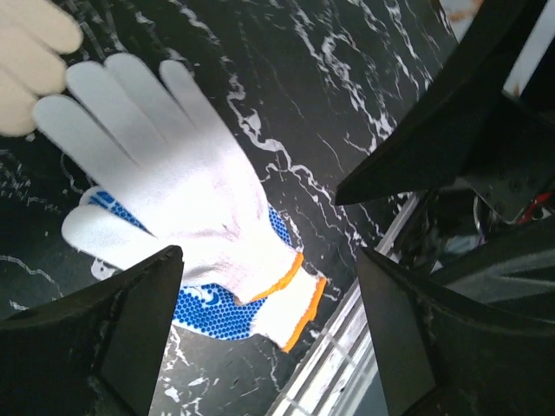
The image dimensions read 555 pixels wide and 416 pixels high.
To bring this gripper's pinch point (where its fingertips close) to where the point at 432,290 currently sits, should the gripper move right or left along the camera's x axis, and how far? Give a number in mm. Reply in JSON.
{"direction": "right", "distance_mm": 45}

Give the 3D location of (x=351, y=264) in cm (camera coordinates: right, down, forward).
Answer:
(8.8, 5.9, 37.1)

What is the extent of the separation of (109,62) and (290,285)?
0.232 m

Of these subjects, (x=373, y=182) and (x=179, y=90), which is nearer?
(x=373, y=182)

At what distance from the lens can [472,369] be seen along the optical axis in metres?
0.064

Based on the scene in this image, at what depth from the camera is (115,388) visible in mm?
88

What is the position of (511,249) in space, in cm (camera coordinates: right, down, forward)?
(7.7, 1.2, 10.8)

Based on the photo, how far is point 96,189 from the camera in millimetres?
235

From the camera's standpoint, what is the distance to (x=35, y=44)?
21.9cm

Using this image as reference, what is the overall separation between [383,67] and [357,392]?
38.1cm

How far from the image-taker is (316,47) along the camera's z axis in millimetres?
359

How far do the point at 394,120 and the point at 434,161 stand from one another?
0.282 m

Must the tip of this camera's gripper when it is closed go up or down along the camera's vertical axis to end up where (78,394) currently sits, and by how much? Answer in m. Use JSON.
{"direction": "down", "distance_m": 0.021}

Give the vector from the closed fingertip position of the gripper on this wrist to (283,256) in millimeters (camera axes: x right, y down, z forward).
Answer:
(11, 21, 143)

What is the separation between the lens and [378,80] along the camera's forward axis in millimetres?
411

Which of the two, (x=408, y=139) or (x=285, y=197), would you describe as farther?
(x=285, y=197)

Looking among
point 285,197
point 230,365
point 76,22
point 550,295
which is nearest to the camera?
point 550,295

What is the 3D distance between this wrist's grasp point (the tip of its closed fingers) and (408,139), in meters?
0.081

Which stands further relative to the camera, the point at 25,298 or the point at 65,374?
the point at 25,298

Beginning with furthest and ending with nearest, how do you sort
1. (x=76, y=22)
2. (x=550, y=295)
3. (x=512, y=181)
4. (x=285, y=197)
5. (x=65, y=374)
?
1. (x=285, y=197)
2. (x=76, y=22)
3. (x=512, y=181)
4. (x=550, y=295)
5. (x=65, y=374)

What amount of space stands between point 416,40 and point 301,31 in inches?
8.17

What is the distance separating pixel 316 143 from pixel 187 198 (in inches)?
6.04

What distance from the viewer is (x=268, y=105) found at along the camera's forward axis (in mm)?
321

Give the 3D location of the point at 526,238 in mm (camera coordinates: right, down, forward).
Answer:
(81, 9, 106)

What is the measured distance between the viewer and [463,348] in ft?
0.221

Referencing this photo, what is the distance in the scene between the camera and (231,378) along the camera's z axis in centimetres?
28.7

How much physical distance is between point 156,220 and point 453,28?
535 millimetres
